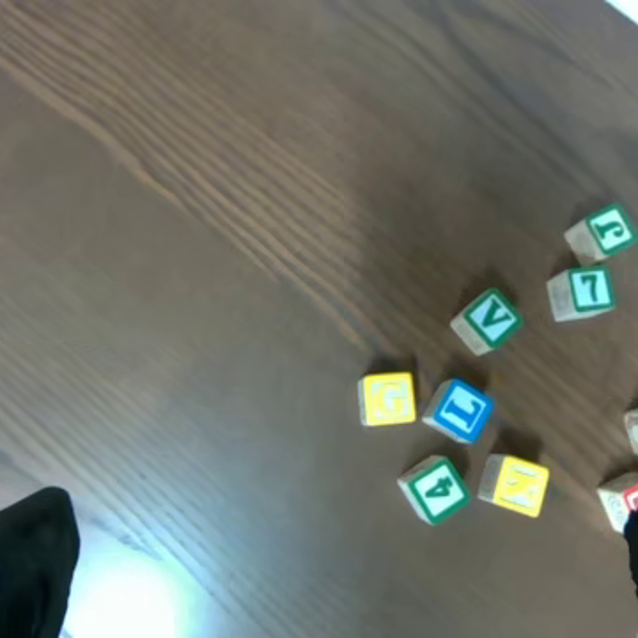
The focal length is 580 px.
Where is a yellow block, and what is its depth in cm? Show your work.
Position in the image: (385, 389)
Endpoints: (360, 398), (413, 398)
Size in pixels = 413 - 360 = 53 px
Physical size ≈ 3.3 cm
Distance = focal length · physical size / size in pixels = 580 · 3.3 / 53 = 36.1 cm
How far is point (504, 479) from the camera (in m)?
0.35
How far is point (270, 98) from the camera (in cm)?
41.4
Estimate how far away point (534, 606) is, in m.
0.37
